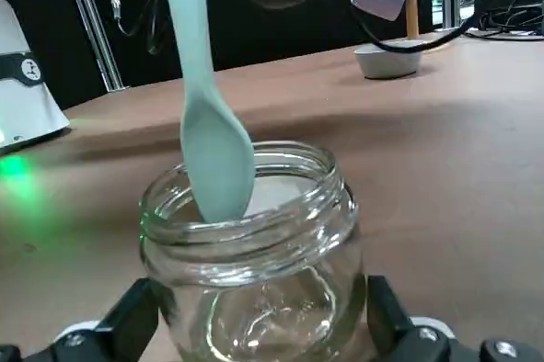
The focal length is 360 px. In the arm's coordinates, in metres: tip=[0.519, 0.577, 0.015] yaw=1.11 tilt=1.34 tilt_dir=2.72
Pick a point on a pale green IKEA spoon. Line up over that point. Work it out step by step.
Pale green IKEA spoon: at (206, 118)
Going straight down, the gripper lands at: (265, 281)
Gap right in the picture ≈ -0.007 m
Gap up in the picture ≈ -0.002 m
Picture right, in the arm's axes = (cos(yaw), sin(yaw)) = (cos(1.11), sin(1.11)) = (0.445, 0.896)
Picture up, in the arm's axes = (-sin(yaw), cos(yaw)) = (-0.896, 0.445)
Move = gap right * picture right + gap up * picture up = -0.007 * (0.445, 0.896) + (-0.002) * (-0.896, 0.445) = (-0.001, -0.007) m
Target = tip + move = (0.519, 0.577) + (-0.001, -0.007) = (0.518, 0.570) m
Length of the move = sqrt((-0.001)^2 + (-0.007)^2) = 0.007 m
Lined up before moving (within 0.02 m)? 0.007 < 0.02, so yes
